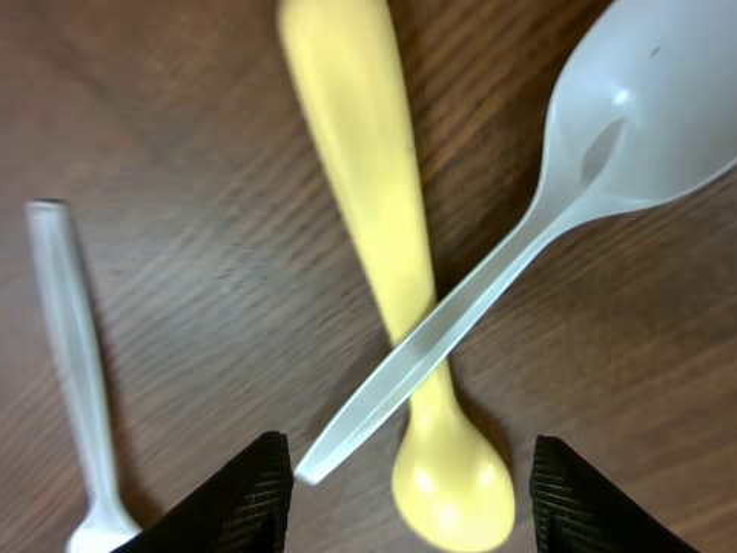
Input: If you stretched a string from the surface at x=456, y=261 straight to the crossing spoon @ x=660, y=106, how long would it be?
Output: Just about 0.053 meters.
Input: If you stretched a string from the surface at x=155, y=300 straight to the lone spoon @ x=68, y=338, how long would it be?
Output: Just about 0.035 meters.
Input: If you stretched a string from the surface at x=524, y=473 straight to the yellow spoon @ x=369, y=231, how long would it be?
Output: Just about 0.085 meters.
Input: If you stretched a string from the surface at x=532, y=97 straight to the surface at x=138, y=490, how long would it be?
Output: Just about 0.176 meters.
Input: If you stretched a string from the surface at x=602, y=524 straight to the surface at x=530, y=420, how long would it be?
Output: Just about 0.074 meters.
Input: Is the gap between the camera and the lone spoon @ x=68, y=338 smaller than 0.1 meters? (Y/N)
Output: N
